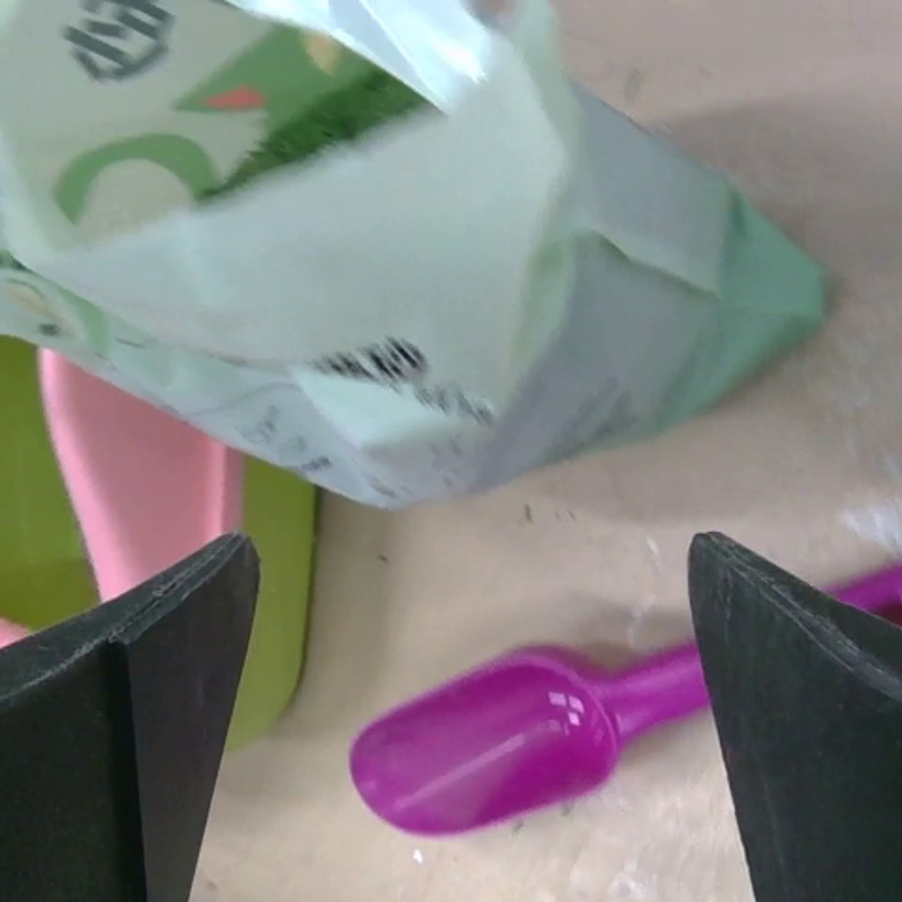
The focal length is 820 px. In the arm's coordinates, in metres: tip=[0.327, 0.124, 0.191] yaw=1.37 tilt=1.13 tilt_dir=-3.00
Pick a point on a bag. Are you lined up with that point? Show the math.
Bag: pixel (307, 207)
Spot straight below the gripper: (773, 554)
Gap right in the image ≈ -0.009 m
Gap up in the image ≈ 0.056 m
Image right, in the arm's axes = (cos(yaw), sin(yaw)) = (cos(1.37), sin(1.37)) = (0.199, 0.980)
Image up, in the arm's axes = (-sin(yaw), cos(yaw)) = (-0.980, 0.199)
Move = gap right × image right + gap up × image up = -0.009 × (0.199, 0.980) + 0.056 × (-0.980, 0.199) = (-0.057, 0.002) m
Goal = tip + move = (0.327, 0.124) + (-0.057, 0.002) = (0.270, 0.126) m
Distance to move = √((-0.057)² + 0.002²) = 0.057 m
Lined up (within 0.02 m)? 0.057 ≥ 0.02, so no
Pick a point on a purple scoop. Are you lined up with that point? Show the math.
Purple scoop: pixel (506, 743)
Spot straight below the gripper: (773, 554)
Gap right in the image ≈ -0.086 m
Gap up in the image ≈ -0.069 m
Image right, in the arm's axes = (cos(yaw), sin(yaw)) = (cos(1.37), sin(1.37)) = (0.199, 0.980)
Image up, in the arm's axes = (-sin(yaw), cos(yaw)) = (-0.980, 0.199)
Move = gap right × image right + gap up × image up = -0.086 × (0.199, 0.980) + (-0.069) × (-0.980, 0.199) = (0.051, -0.098) m
Goal = tip + move = (0.327, 0.124) + (0.051, -0.098) = (0.378, 0.026) m
Distance to move = √(0.051² + (-0.098)²) = 0.110 m
Lined up (within 0.02 m)? 0.110 ≥ 0.02, so no
